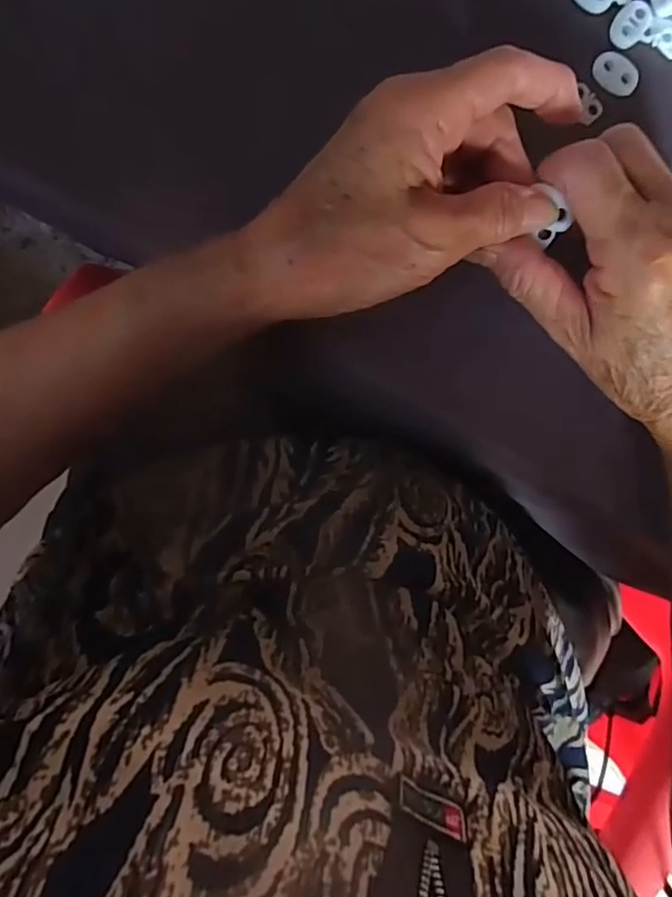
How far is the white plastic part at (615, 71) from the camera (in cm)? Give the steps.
Opposite edges: (592, 74), (639, 74)
True span ≈ 2.2 cm
Span in pixels = 639 − 592 = 47 px
Focal length ≈ 600 px
Distance = focal length × true span / span in pixels = 600 × 2.2 / 47 = 28.1 cm
